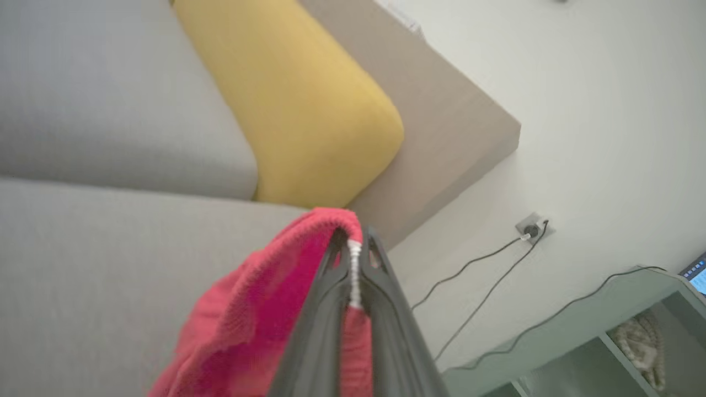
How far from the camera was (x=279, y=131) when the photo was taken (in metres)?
0.733

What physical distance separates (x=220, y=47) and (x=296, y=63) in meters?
0.369

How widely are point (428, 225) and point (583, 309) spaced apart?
54.5cm

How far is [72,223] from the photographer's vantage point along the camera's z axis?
0.811 feet

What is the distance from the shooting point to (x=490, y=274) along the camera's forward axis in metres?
0.959

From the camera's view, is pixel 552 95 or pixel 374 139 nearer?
pixel 374 139

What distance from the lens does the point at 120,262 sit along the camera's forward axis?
253 millimetres

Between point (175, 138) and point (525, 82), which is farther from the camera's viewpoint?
point (525, 82)

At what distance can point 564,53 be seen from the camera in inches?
37.50

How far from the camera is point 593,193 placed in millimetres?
874

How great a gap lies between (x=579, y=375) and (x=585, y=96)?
3.028 feet

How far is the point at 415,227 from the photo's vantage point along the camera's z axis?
106.4cm

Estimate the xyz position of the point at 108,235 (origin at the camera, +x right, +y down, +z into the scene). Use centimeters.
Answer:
(-24.7, 2.6, 26.4)

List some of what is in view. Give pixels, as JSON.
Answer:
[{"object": "garment", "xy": [248, 325]}]

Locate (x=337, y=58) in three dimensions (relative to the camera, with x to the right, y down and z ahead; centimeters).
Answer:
(-3.9, -40.3, 70.9)

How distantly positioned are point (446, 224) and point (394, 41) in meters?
0.694

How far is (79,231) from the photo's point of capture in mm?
246

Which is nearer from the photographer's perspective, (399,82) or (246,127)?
(246,127)
